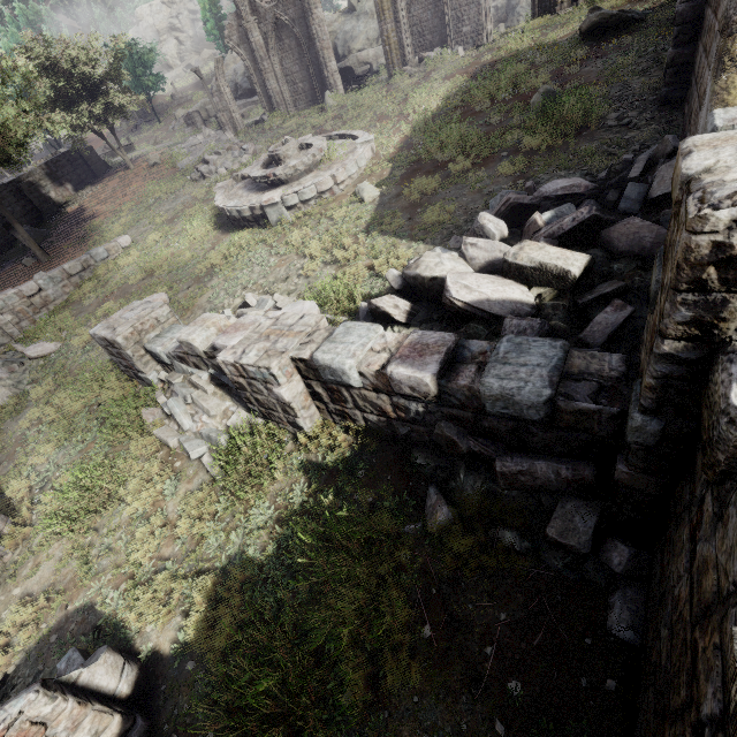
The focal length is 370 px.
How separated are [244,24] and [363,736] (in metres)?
29.4

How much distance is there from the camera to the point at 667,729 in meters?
2.05

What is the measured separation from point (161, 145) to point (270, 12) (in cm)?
1967

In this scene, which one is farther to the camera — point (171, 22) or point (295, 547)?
point (171, 22)

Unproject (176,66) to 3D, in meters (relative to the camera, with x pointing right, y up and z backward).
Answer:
(-37.59, 59.27, -72.25)

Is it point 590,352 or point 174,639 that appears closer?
point 590,352

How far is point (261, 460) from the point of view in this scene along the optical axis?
5.99m

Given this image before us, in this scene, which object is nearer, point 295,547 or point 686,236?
point 686,236

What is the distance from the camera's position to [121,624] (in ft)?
16.6

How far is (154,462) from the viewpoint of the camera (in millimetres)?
6742

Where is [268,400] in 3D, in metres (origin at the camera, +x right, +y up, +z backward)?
(-1.55, -0.49, -5.72)

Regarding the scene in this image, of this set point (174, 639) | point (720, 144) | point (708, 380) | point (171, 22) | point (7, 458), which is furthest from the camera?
point (171, 22)

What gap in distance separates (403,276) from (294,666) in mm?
5589

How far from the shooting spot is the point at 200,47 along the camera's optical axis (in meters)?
69.9

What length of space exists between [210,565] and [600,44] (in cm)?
1740

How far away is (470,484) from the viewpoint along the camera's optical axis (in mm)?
4492

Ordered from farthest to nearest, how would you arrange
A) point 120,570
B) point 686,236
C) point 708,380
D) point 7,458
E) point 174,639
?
point 7,458, point 120,570, point 174,639, point 708,380, point 686,236

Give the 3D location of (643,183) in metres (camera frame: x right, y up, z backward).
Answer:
(4.55, 3.06, -6.10)

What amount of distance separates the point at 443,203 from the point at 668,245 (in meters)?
7.29

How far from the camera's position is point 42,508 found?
22.7ft

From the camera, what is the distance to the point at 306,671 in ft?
12.5

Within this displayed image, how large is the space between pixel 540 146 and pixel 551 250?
551 centimetres

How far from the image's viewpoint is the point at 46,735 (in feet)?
11.1
